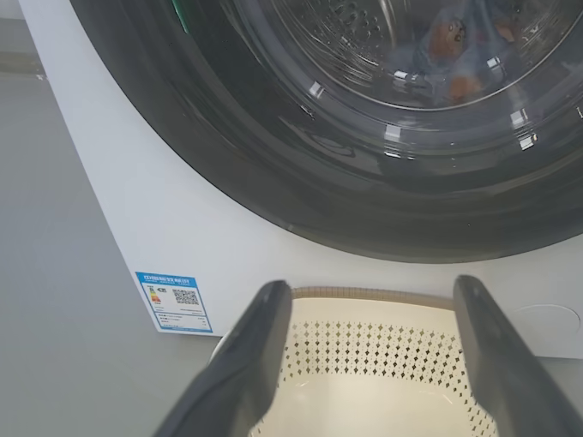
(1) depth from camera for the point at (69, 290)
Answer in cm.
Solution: Maybe 64.3 centimeters.
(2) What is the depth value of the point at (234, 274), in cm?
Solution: Around 46.1 centimeters.
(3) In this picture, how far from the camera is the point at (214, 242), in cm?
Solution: 43.3 centimeters or so.
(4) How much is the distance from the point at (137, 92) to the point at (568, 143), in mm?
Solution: About 303 millimeters, straight-line.
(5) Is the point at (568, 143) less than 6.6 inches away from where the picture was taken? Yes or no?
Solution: No.
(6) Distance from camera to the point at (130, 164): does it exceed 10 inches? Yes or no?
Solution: Yes.
